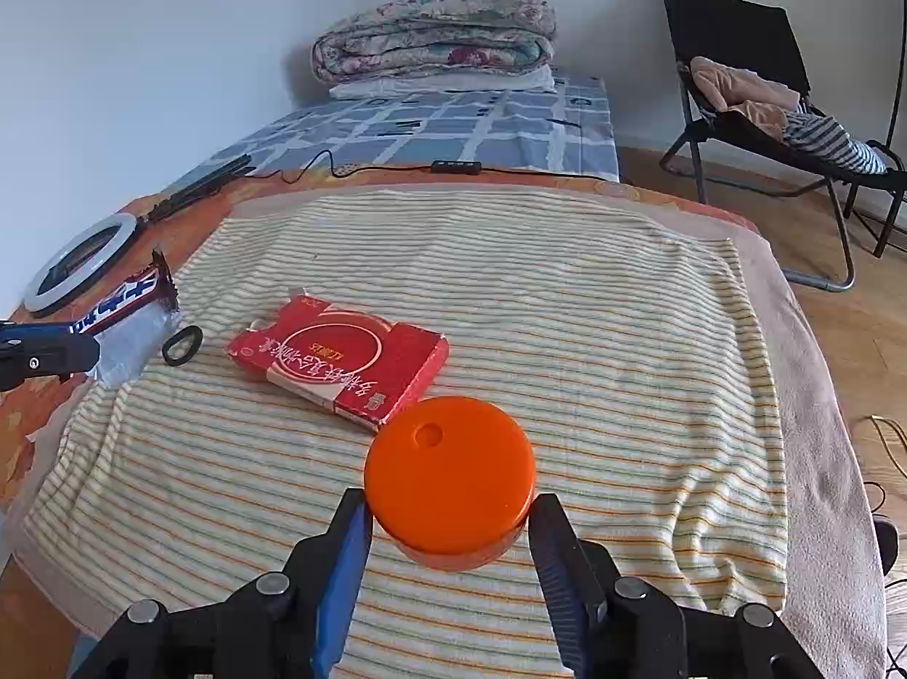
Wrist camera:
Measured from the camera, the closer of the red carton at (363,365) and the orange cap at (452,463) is the orange cap.
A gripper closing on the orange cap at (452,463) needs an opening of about 4.4 centimeters.
